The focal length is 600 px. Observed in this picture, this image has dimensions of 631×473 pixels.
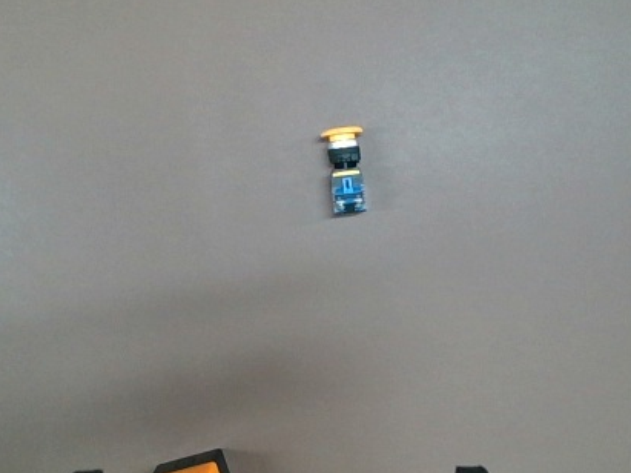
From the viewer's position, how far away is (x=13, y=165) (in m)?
0.583

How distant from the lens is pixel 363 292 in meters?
0.578

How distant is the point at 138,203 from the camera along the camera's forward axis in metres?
0.581

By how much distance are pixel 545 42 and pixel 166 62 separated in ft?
1.162

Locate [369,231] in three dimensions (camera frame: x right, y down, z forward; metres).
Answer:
(0.052, -0.005, 0.573)

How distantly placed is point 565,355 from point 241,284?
0.325 metres

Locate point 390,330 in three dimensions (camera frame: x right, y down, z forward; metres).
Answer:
(0.074, 0.093, 0.580)

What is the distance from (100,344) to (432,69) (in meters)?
0.420

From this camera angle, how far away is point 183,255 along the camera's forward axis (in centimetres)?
58.3

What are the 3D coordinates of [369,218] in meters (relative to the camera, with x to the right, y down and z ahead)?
(0.051, -0.016, 0.572)

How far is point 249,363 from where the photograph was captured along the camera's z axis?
1.929 feet

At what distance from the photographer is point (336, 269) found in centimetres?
57.7

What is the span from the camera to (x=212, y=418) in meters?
0.594

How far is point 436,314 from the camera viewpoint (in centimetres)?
57.6

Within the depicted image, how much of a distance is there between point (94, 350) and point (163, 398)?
3.32 inches

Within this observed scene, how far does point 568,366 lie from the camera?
1.884 ft

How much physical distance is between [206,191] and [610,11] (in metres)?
0.410

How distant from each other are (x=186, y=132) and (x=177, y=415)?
0.282 metres
